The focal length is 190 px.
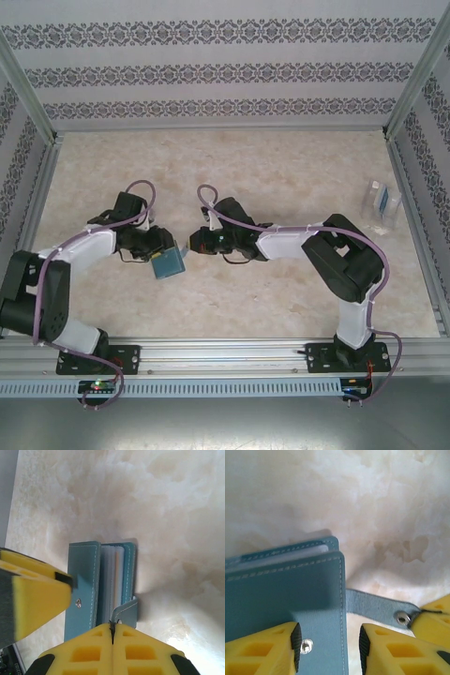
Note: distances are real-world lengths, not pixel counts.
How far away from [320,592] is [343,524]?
53 millimetres

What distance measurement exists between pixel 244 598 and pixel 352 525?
84 millimetres

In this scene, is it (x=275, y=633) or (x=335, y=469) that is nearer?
(x=275, y=633)

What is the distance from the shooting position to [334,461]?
110mm

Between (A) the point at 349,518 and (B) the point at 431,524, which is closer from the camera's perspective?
(A) the point at 349,518

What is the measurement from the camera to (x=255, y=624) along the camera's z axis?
8.7cm

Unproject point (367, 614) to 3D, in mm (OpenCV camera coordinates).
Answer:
(22, 38, 135)

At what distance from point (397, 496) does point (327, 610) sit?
10.5 centimetres

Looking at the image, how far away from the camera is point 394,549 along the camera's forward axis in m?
0.163

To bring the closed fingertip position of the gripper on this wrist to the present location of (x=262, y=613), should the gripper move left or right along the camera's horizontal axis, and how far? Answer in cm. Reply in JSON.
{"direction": "left", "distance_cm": 3.3}

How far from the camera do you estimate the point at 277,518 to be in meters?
0.100

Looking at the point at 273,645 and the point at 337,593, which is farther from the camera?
the point at 337,593

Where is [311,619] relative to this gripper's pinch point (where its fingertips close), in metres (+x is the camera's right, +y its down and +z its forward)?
(-0.010, -0.004, 0.006)

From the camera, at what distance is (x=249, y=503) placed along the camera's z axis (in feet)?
0.298

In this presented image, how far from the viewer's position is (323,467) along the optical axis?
10.7 cm

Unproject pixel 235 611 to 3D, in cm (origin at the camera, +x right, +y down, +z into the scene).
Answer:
(-4.7, 2.3, 8.2)

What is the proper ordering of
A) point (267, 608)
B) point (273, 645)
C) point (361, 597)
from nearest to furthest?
point (273, 645) → point (267, 608) → point (361, 597)

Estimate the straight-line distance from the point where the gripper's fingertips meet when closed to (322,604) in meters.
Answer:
0.014

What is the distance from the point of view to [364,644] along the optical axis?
0.083m

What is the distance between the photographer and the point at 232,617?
0.270ft

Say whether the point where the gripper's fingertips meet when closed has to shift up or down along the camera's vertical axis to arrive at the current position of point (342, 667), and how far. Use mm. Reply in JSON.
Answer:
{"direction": "down", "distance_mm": 36}

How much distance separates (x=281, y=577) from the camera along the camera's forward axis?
85mm

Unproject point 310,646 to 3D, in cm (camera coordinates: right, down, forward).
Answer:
(-1.6, 4.9, 10.5)

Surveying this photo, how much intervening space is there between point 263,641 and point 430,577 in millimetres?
195

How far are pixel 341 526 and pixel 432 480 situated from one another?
10.2 centimetres

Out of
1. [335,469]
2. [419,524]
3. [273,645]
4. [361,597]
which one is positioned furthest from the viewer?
[419,524]

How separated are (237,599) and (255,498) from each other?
5.1cm
